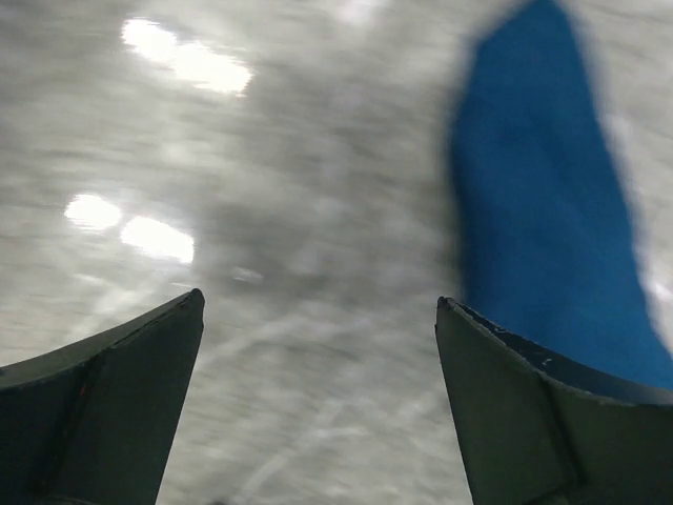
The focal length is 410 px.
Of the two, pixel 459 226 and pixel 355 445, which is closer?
pixel 459 226

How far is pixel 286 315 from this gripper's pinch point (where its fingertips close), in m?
0.053

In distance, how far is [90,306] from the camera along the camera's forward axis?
0.185 metres

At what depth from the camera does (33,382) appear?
6.9 cm

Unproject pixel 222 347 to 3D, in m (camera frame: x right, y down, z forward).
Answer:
(-0.055, 0.045, 0.200)

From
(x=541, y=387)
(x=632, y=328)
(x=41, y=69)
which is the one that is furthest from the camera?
(x=632, y=328)

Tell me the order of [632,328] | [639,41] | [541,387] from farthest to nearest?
[632,328], [639,41], [541,387]

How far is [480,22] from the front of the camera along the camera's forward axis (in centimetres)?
16.5

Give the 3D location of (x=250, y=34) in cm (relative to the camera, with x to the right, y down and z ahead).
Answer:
(-3.2, -8.4, 15.6)

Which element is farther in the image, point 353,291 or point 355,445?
point 355,445

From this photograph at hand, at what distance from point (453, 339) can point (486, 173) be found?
93 mm

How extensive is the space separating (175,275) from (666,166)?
238mm

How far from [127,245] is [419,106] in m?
0.138

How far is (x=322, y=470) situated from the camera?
0.771 feet

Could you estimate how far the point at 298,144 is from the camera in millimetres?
172

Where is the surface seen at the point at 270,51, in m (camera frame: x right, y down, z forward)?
(-0.025, -0.079, 0.159)

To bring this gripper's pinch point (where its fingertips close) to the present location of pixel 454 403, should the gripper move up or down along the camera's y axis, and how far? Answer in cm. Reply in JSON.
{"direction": "down", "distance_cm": 2.8}

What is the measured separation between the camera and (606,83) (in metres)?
0.180

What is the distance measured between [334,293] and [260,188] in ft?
0.198

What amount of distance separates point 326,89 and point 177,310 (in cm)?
10.4

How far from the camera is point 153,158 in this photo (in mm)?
167

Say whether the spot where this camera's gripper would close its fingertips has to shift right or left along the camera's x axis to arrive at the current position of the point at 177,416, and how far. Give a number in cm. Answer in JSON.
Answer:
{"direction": "left", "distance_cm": 4.2}

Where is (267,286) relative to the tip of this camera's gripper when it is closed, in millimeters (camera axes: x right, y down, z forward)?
(-25, -3, 43)

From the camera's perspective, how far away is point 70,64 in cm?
15.2

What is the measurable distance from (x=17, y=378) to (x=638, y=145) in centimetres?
24.4

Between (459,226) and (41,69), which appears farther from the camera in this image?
(459,226)

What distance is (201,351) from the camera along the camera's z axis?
0.654ft
